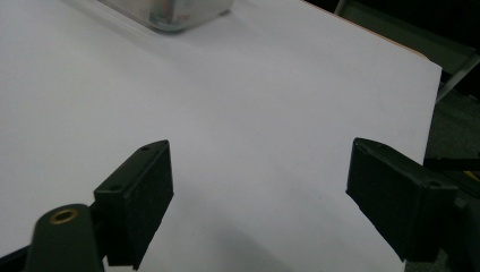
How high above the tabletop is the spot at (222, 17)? 0.0cm
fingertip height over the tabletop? 4.6cm
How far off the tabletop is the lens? 13.1cm
